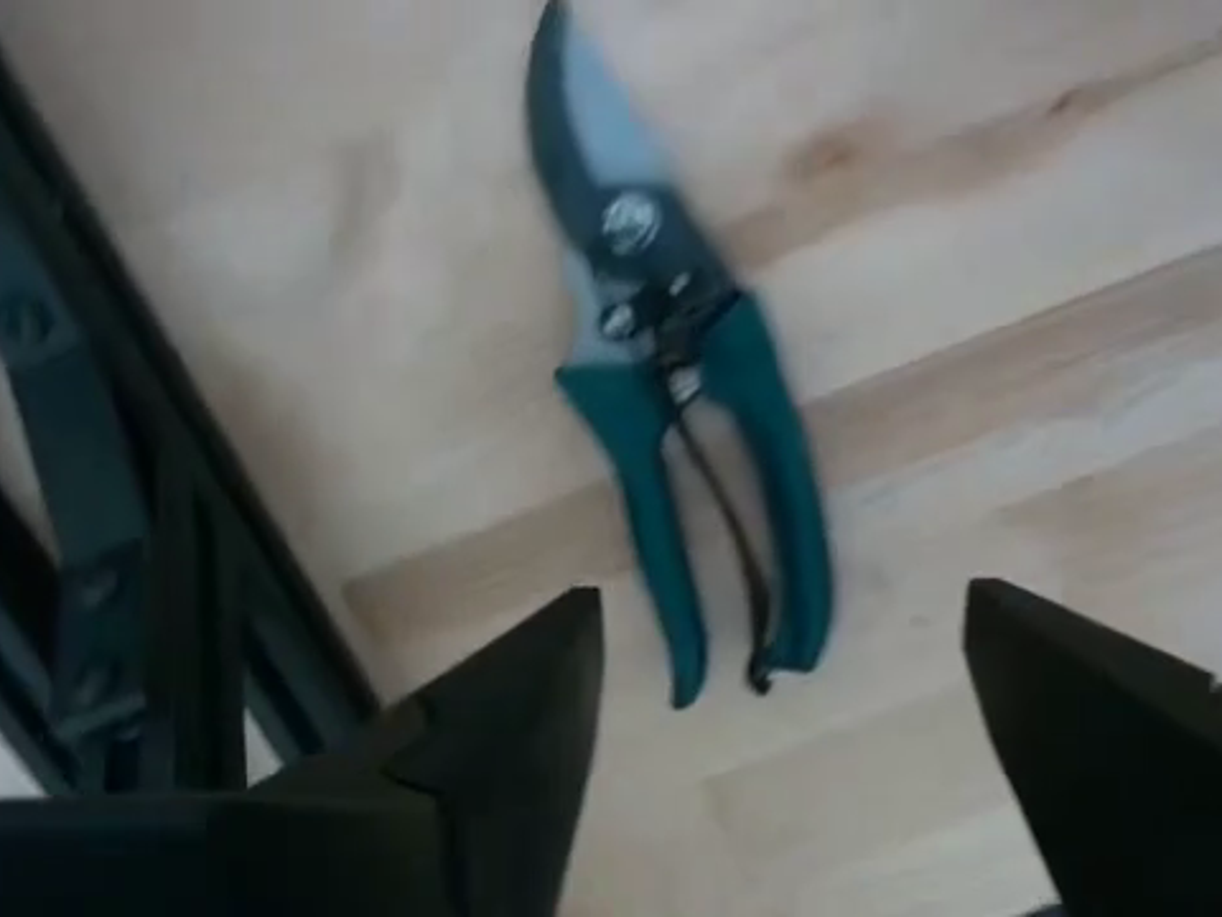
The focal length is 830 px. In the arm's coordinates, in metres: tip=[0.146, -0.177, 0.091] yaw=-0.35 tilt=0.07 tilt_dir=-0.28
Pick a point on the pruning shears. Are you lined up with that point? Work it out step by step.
Pruning shears: at (650, 492)
Going straight down, the gripper lands at: (717, 410)
Error right in the image ≈ -0.016 m
Error up in the image ≈ -0.020 m
Image right, in the arm's axes = (cos(yaw), sin(yaw)) = (cos(-0.35), sin(-0.35)) = (0.939, -0.343)
Image up, in the arm's axes = (-sin(yaw), cos(yaw)) = (0.343, 0.939)
Move = error right · image right + error up · image up = -0.016 · (0.939, -0.343) + (-0.020) · (0.343, 0.939) = (-0.022, -0.013) m
Goal = tip + move = (0.146, -0.177) + (-0.022, -0.013) = (0.124, -0.190) m
Length of the move = √((-0.022)² + (-0.013)²) = 0.026 m
Lined up (within 0.02 m)? 0.026 ≥ 0.02, so no
